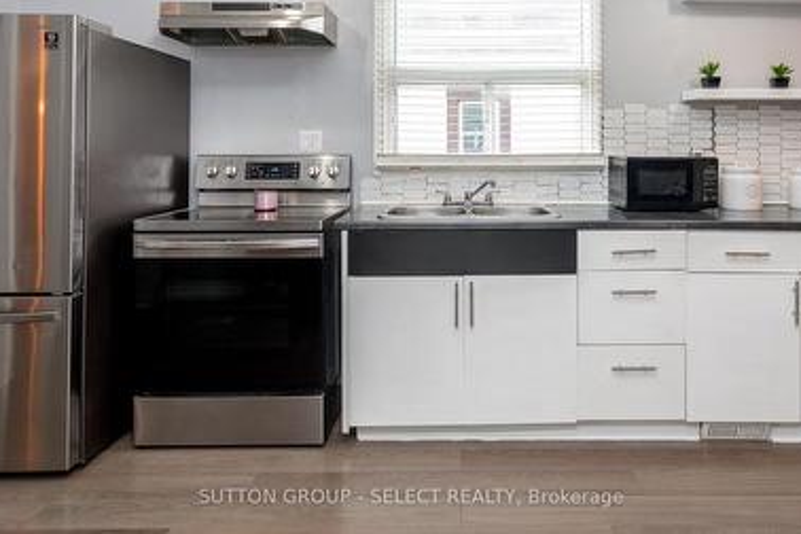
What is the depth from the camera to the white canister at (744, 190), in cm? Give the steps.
Opposite edges: (741, 164), (741, 211)
Actual size across the line of sight ≈ 20.9 cm
Apparent size = 211 - 164 = 47 px
Focal length ≈ 740 px
Depth = focal length × actual size / apparent size = 740 × 20.9 / 47 = 329.1 cm
